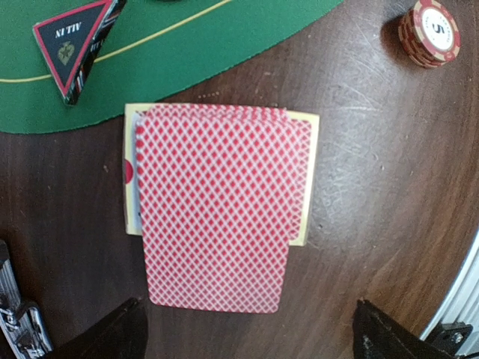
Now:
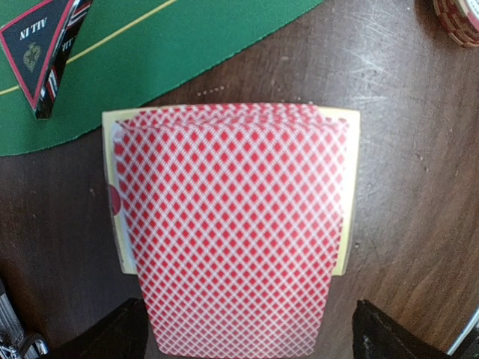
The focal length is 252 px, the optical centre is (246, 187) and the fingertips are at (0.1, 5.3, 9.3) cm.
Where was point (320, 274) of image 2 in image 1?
[285, 241]
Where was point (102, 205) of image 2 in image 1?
[113, 180]
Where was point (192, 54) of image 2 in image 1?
[197, 65]
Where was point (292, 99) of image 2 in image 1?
[270, 104]
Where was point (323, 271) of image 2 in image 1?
[287, 239]
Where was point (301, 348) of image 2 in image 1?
[267, 304]
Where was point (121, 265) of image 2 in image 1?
[126, 226]
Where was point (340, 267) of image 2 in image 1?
[302, 239]
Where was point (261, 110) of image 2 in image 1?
[244, 110]
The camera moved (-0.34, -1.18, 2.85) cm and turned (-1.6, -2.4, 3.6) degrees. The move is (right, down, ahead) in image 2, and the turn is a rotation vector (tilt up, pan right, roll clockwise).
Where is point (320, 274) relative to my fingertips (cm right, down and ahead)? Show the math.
In image 1: (285, 241)
Lens distortion: too large to triangulate
Estimated depth ~ 7.4 cm
Right of the camera ~ 2.4 cm
Down from the camera ~ 2.8 cm
From the fingertips = (right, down, depth) - fingertips = (2.4, 2.8, 7.4) - (0.1, 5.3, 9.3) = (2.3, -2.5, -1.9) cm
Is that point where the fingertips would close? no
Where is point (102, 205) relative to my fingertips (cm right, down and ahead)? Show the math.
In image 1: (113, 180)
Lens distortion: significant, but it mostly cancels in the depth
With the camera's turn undone = (113, 180) rotated by (1.6, 2.4, -3.6) degrees = (126, 181)
Disparity in x = 126 - 102 = 24 px
Pixels from centre = 126 - 246 = -120 px
Depth = (focal length * move right - pixels from centre * move ahead) / disparity = (252 * (-0.34) - (-120) * 2.85) / 24 = (-85.68 - (-342)) / 24 = 256.32 / 24 = 10.7 cm
Right of the camera ~ -6.9 cm
Down from the camera ~ 0.9 cm
From the fingertips = (right, down, depth) - fingertips = (-6.9, 0.9, 10.7) - (0.1, 5.3, 9.3) = (-7.0, -4.4, 1.4) cm
Is that point where the fingertips would close? no
